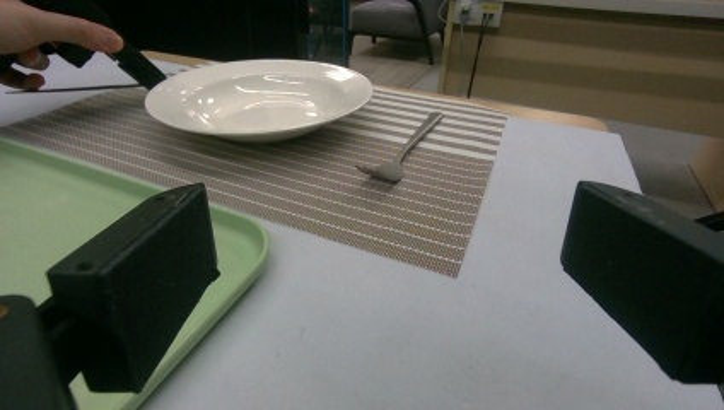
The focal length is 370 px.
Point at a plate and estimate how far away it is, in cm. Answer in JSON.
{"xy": [256, 94], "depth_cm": 41.9}
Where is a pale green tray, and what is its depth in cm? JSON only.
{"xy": [52, 197], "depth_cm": 26.1}
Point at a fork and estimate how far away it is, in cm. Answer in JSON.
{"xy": [402, 154], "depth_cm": 32.6}
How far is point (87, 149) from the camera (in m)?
0.327
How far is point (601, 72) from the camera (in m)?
1.322
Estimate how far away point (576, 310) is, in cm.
19.3
